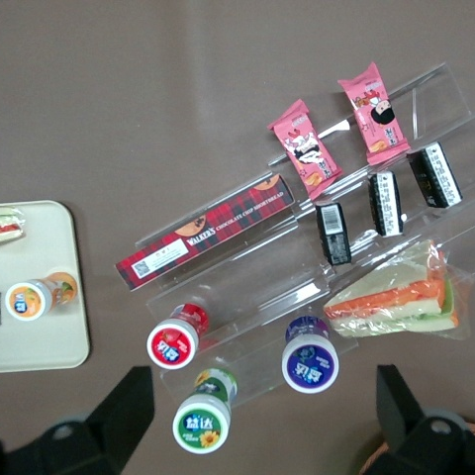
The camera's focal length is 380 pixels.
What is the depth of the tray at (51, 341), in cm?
60.7
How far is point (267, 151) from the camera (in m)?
0.565
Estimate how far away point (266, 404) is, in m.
0.615
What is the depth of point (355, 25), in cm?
54.3
